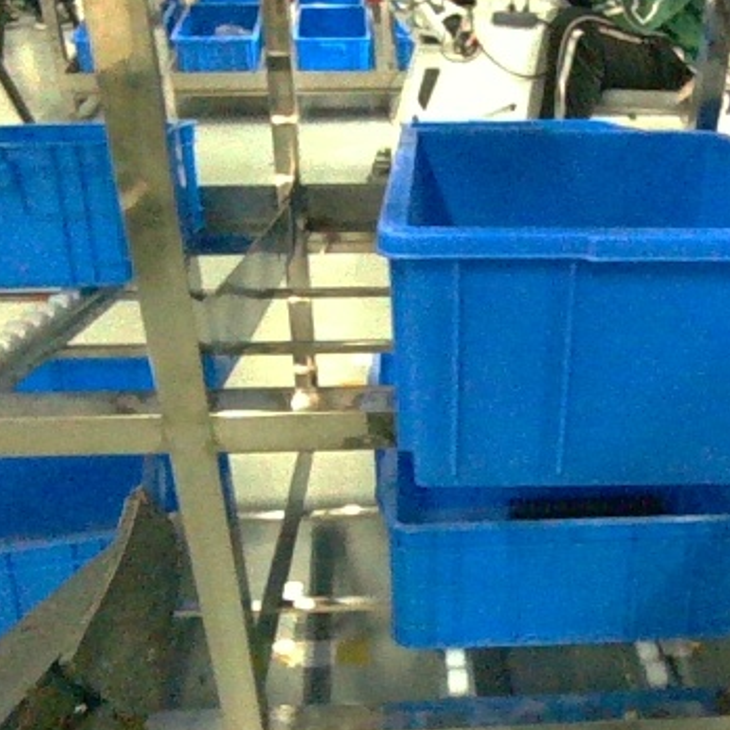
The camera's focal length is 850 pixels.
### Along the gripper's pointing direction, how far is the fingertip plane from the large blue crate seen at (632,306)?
36.1 cm

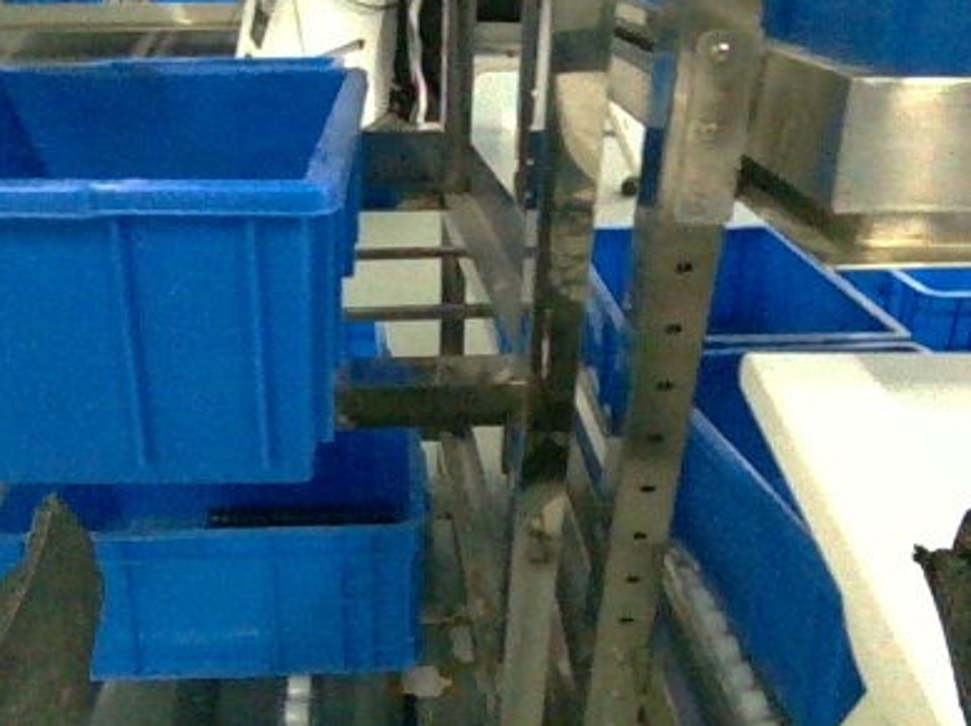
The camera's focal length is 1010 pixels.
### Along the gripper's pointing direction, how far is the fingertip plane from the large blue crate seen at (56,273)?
36.7 cm

